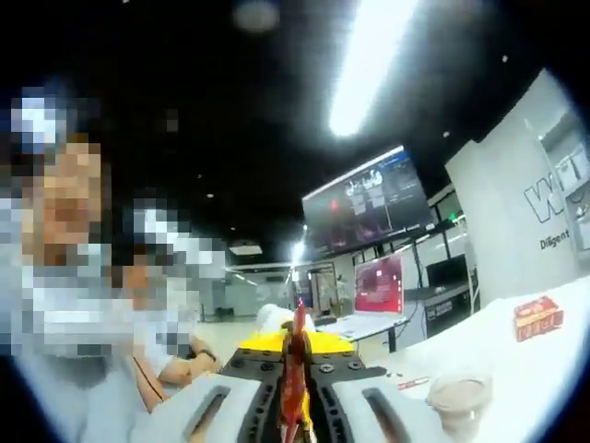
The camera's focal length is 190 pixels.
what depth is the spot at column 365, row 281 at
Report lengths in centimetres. 83.4
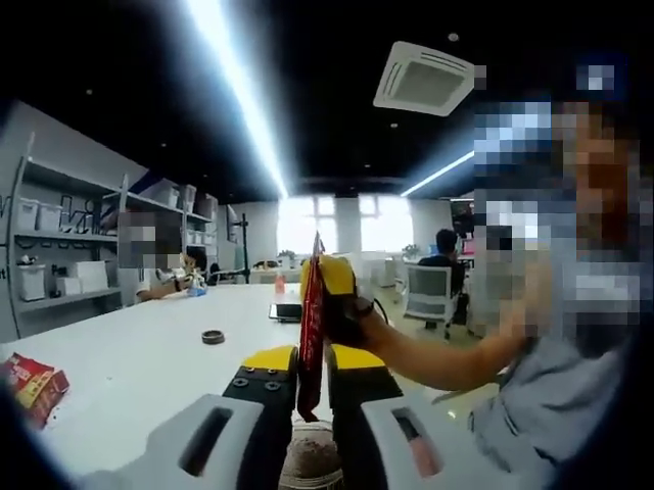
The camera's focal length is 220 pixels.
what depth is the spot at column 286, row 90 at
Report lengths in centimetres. 182.3
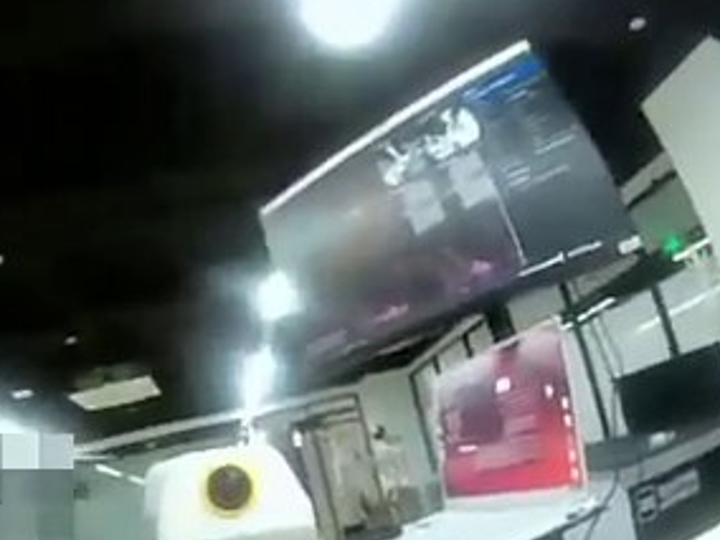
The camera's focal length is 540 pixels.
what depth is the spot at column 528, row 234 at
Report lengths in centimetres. 72.8
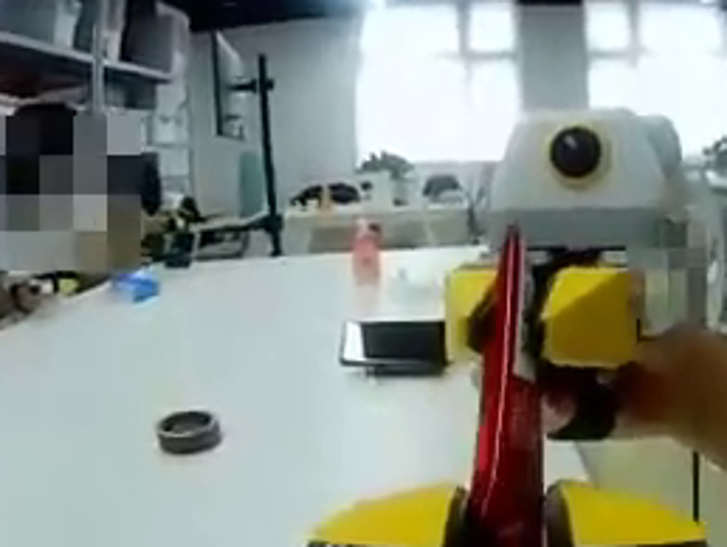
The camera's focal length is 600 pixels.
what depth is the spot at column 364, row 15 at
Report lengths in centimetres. 512.8
